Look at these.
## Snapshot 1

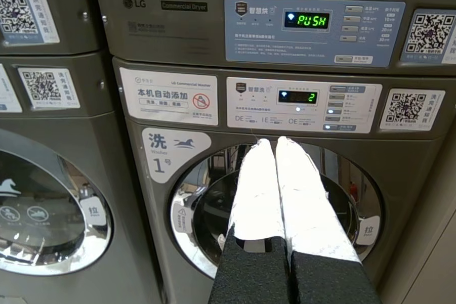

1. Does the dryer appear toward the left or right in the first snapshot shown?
Left
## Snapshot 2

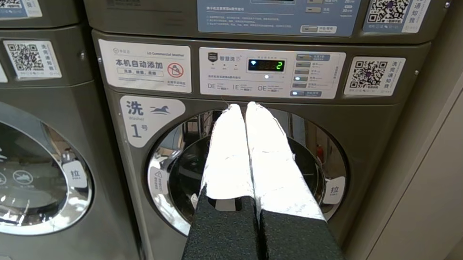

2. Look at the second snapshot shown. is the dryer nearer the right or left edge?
Left
